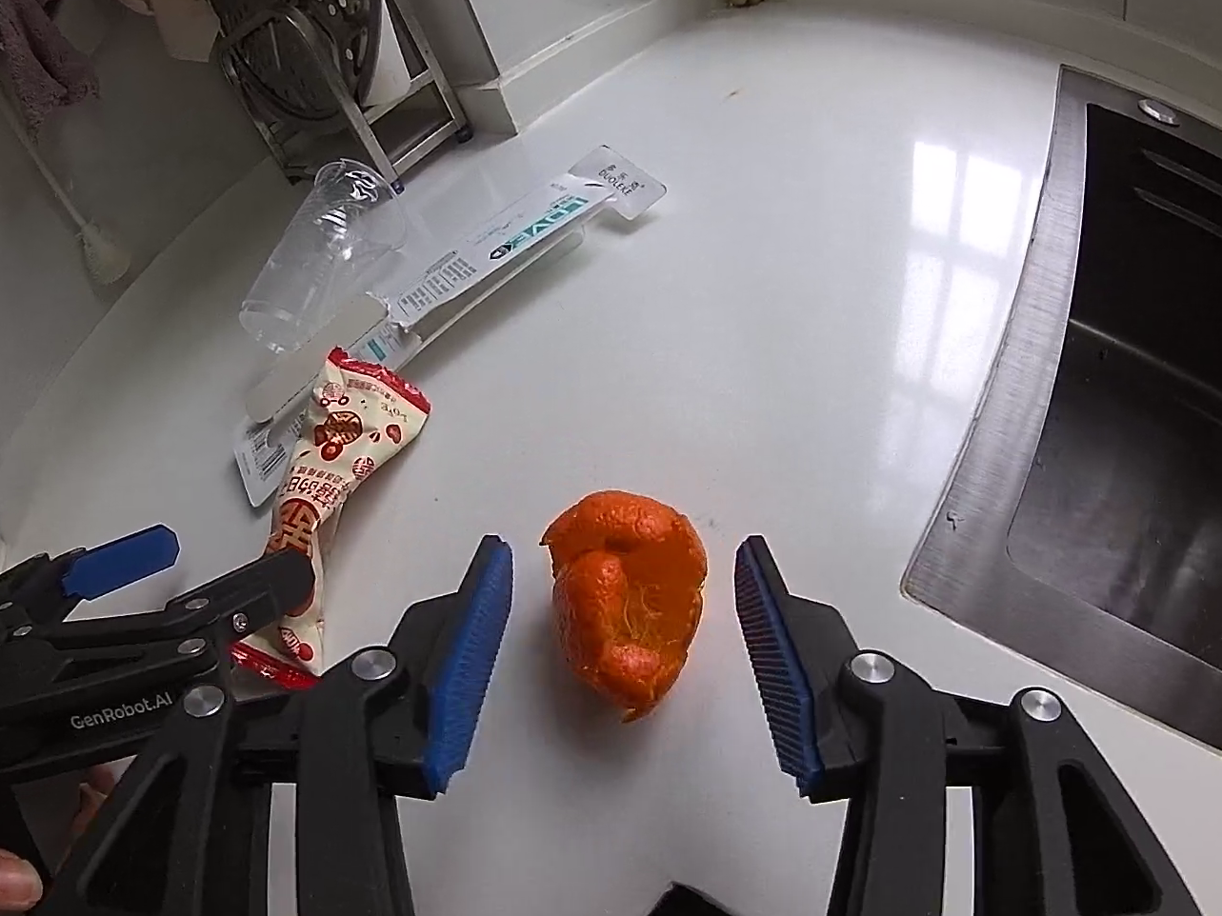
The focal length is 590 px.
Q1. What's the grasp width for the orange peel in metres?
A1. 0.035

Q2. Which one is more distant from the lens: the orange peel or the white counter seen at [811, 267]?
A2. white counter

Q3. How long would a straight line from the orange peel seen at [630, 600] to the white counter be in metres?
A3. 0.156

